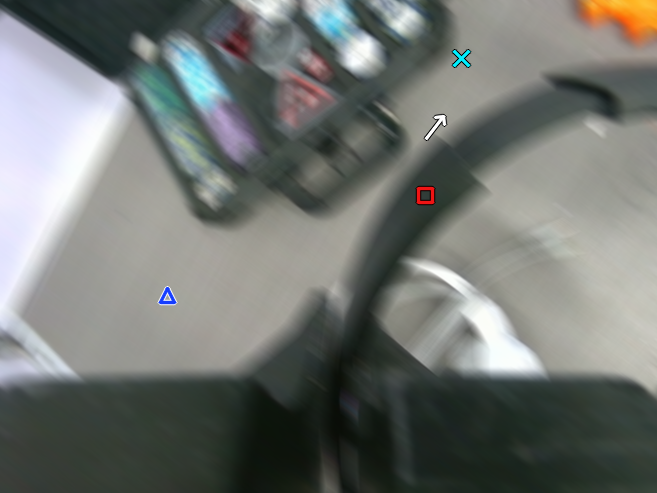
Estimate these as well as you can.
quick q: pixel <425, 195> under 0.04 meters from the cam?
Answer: no
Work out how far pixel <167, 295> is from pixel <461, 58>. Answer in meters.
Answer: 0.441 meters
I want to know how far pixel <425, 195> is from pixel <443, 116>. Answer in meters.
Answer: 0.408 meters
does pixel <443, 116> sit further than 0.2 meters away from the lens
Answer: yes
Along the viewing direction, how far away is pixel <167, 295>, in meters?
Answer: 0.567 meters
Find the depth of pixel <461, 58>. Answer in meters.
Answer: 0.453 meters
